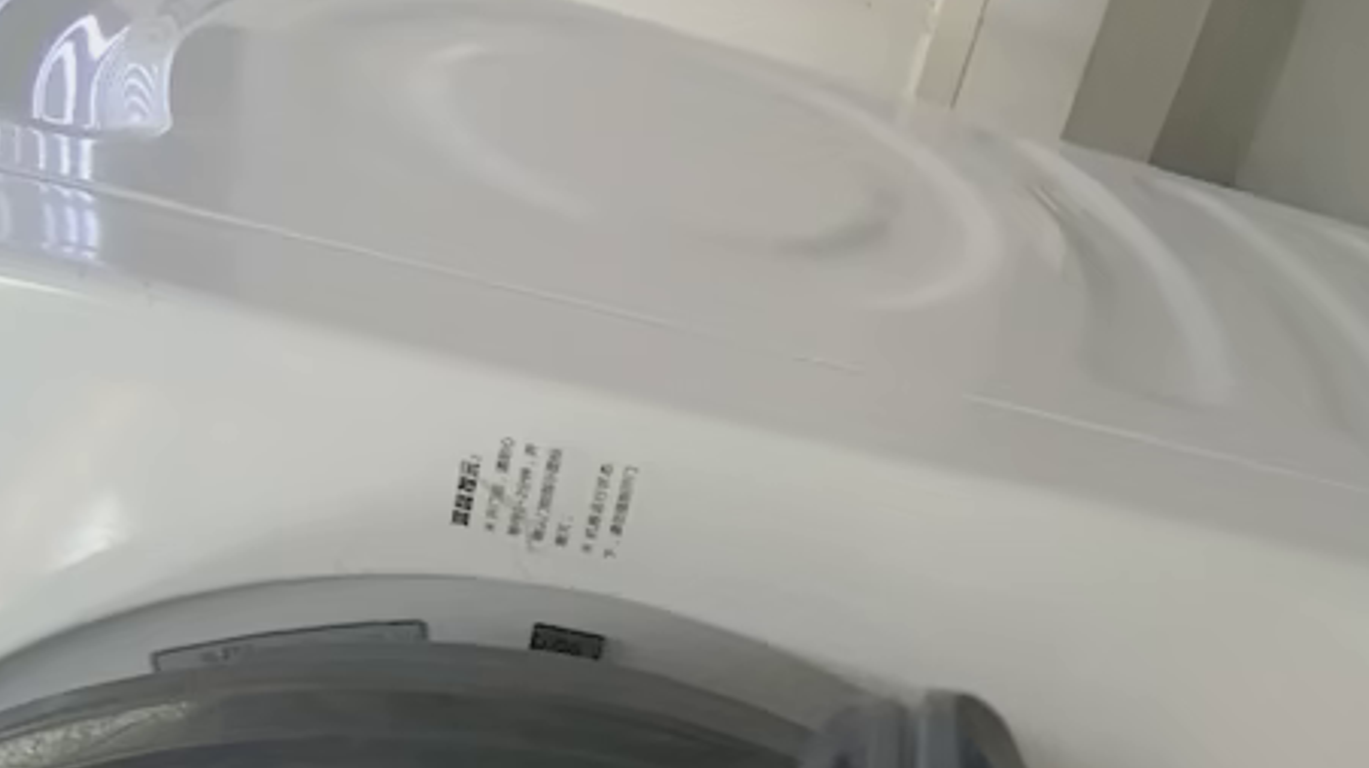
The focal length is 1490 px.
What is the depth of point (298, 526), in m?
0.378
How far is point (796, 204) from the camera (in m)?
0.518
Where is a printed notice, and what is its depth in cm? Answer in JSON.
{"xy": [547, 496], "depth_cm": 37.9}
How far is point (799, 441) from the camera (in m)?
0.379
